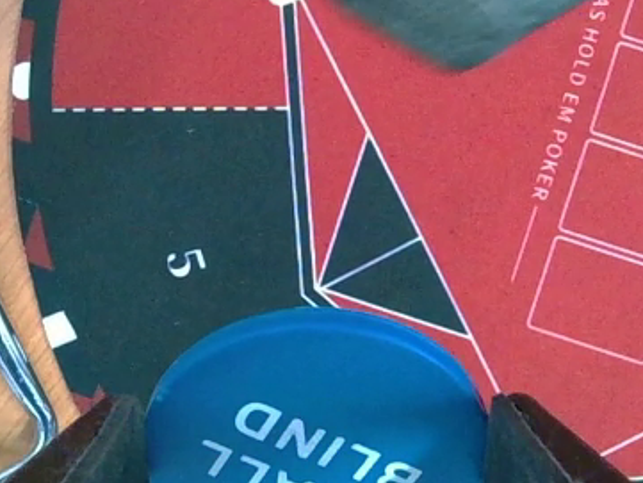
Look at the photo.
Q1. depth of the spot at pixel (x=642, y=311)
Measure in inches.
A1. Approximately 10.2 in

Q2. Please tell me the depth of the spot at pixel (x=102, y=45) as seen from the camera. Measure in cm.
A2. Approximately 25.4 cm

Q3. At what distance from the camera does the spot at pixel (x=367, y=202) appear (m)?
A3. Approximately 0.257 m

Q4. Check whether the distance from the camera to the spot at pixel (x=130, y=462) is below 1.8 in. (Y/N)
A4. N

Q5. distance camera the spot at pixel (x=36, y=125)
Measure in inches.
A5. Approximately 10.1 in

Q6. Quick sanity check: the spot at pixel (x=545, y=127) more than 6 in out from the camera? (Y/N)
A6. Y

